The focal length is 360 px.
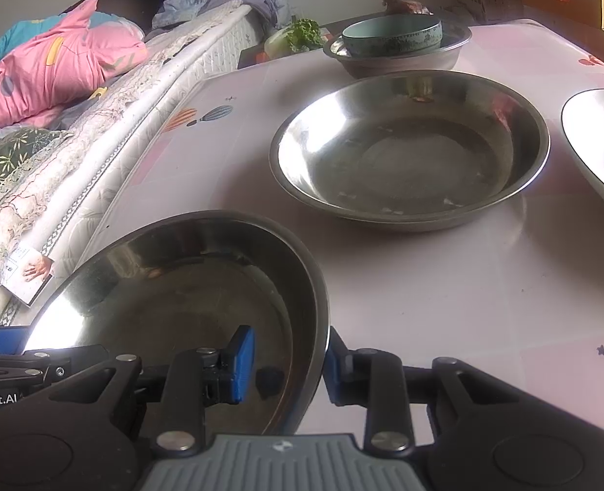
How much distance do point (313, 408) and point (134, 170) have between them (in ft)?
1.266

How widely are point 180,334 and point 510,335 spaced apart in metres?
0.165

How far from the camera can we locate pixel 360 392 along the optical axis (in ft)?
0.294

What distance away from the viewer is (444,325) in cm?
16.3

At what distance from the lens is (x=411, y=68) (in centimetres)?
30.7

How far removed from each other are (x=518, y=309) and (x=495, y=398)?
111 millimetres

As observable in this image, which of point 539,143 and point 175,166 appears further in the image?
point 175,166

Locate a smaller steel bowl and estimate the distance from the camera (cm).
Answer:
(404,61), 30.1 cm

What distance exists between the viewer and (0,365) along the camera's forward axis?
0.118 m

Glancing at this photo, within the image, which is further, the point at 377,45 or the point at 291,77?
the point at 291,77

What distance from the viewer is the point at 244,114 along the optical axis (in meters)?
0.403

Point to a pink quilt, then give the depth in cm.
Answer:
[44,73], 60.8 cm

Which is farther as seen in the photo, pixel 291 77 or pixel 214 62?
pixel 214 62

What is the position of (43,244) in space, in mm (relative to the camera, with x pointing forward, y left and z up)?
(367, 318, 3)

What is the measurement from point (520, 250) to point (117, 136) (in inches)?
21.99

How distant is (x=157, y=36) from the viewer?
1.124m

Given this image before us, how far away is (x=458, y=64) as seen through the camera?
1.168 ft

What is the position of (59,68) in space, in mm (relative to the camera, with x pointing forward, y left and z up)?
(621, 546, 409)

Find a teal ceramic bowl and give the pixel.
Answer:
[392, 34]

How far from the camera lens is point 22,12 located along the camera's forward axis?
1420 mm
